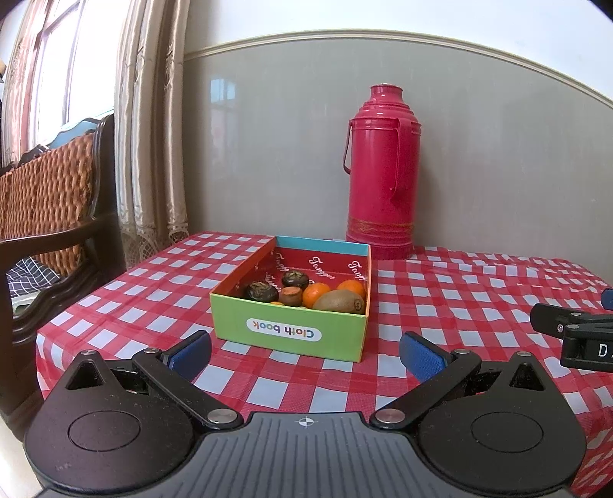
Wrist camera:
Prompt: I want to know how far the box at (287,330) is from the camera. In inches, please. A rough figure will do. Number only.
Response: 11

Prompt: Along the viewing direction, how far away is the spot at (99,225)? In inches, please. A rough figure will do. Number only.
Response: 27

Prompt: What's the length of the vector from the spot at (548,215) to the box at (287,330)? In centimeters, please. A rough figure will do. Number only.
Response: 78

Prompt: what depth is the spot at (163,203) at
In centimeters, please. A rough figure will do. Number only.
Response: 73

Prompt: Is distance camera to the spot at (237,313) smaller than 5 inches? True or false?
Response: False.

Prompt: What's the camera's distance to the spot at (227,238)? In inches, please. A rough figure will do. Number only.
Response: 28

